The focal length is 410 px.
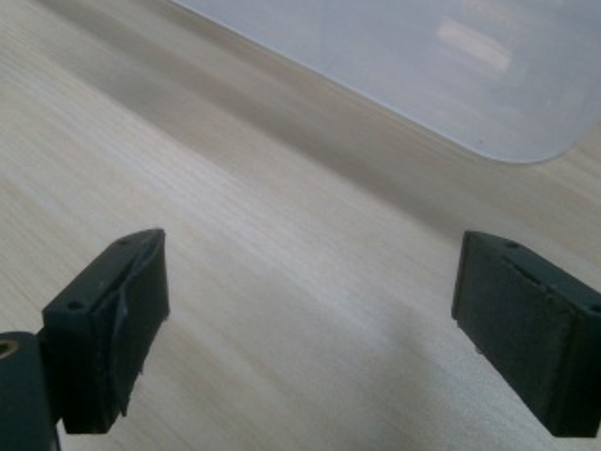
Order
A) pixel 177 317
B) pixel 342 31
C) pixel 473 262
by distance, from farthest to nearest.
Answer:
pixel 342 31
pixel 177 317
pixel 473 262

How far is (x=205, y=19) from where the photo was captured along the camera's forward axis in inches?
6.94

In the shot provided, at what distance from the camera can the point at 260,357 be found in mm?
118

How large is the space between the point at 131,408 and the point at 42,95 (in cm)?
12.5

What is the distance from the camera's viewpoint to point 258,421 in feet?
0.363

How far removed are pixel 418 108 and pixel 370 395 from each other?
4.09 inches

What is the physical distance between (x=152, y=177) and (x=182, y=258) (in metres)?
0.033

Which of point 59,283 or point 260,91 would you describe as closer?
point 59,283

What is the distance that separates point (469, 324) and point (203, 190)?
0.091m

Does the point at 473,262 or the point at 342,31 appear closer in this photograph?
the point at 473,262

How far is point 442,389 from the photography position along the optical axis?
11.6 centimetres

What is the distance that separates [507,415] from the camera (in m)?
0.116

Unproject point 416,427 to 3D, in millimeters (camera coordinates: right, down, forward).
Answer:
(31, 54, 113)

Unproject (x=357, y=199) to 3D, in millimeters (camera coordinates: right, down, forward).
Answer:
(19, -9, 141)

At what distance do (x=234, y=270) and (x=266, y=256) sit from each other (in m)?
0.011

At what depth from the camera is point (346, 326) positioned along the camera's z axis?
12.2 centimetres

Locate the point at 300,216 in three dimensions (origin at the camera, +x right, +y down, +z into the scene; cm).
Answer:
(0.0, -0.3, 13.7)

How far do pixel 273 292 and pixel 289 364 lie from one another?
0.021 metres

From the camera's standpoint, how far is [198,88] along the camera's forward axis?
159mm

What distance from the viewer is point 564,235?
0.138 meters

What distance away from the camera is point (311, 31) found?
175 millimetres

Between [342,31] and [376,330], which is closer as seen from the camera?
[376,330]

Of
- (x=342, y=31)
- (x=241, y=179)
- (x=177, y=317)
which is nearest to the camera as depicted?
(x=177, y=317)
